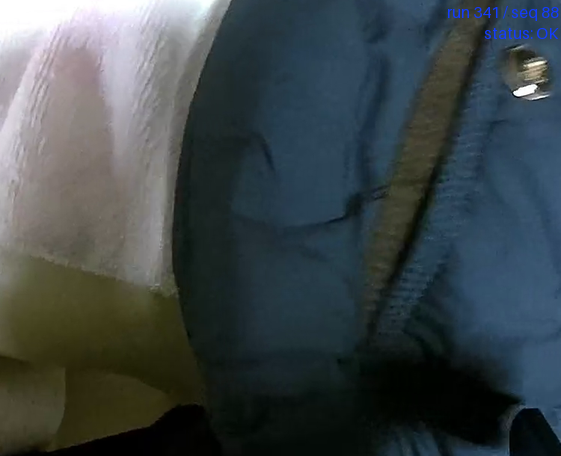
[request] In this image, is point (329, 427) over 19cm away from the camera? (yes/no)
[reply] No
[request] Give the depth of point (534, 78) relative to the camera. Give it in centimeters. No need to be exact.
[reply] About 11cm
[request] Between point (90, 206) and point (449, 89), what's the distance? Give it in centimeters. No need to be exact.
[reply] About 9cm
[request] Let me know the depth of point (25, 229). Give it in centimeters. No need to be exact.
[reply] About 10cm
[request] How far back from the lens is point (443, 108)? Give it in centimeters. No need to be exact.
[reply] About 11cm
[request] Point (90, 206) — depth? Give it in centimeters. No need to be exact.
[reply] About 11cm
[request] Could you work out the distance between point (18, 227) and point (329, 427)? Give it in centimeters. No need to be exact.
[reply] About 9cm
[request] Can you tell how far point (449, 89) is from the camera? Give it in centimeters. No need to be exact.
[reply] About 11cm
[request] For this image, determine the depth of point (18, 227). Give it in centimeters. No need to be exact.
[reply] About 10cm
